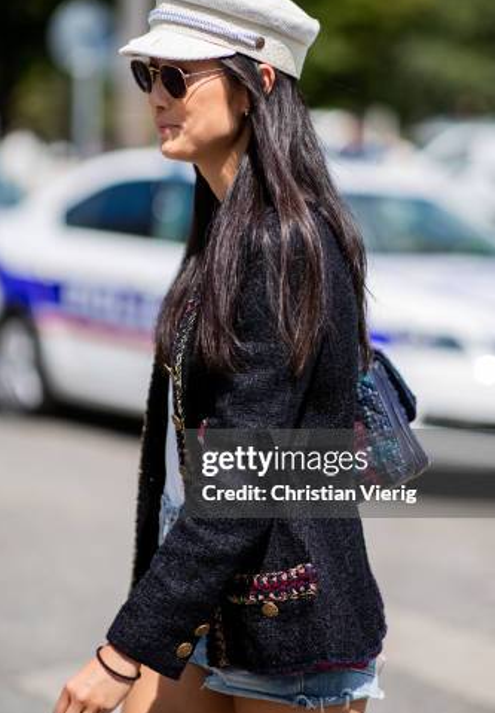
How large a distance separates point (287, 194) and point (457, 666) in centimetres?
310

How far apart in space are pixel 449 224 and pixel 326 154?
20.3ft

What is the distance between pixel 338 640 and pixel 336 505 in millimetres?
198

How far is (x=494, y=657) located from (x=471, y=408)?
2.20 meters

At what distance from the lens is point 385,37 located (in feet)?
123

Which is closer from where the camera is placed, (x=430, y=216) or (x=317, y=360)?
(x=317, y=360)

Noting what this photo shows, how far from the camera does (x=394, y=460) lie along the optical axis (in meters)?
2.54

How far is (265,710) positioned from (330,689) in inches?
4.2

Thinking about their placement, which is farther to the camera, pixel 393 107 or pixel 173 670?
pixel 393 107

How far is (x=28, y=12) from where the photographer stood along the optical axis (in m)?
28.5

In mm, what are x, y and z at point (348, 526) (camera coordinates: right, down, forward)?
(151, 253, 2427)

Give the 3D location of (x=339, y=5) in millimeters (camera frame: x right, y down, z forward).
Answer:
(1754, -6673, 30683)

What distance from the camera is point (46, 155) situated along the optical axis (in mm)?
43870

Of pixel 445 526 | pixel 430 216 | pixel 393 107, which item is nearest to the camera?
pixel 445 526

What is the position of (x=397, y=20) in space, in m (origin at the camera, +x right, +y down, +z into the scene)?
(3.25, -7.27, 34.90)

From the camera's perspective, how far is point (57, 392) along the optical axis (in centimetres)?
921

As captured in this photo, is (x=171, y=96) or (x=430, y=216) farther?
(x=430, y=216)

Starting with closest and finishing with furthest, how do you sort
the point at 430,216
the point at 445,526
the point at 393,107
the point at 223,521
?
the point at 223,521, the point at 445,526, the point at 430,216, the point at 393,107

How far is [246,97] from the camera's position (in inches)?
98.7

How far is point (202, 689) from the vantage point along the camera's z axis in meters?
2.64

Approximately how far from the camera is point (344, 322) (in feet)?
7.86

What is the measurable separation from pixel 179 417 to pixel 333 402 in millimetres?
249

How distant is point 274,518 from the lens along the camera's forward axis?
2338 millimetres
